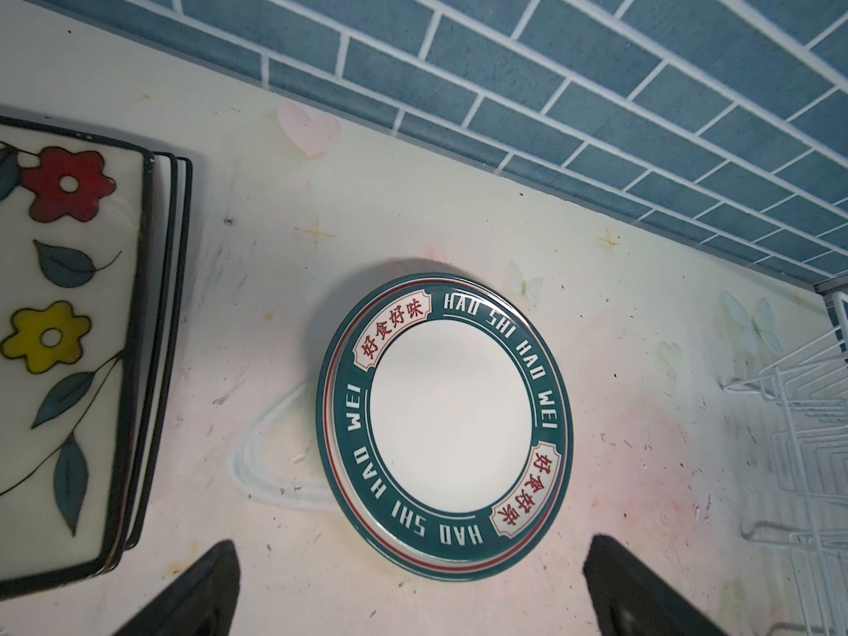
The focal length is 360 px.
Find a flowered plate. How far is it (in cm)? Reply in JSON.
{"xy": [31, 197], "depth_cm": 18.7}
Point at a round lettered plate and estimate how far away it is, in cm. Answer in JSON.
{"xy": [444, 409], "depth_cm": 27.9}
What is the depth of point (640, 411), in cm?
35.2
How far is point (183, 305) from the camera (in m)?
0.231
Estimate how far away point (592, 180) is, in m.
0.414
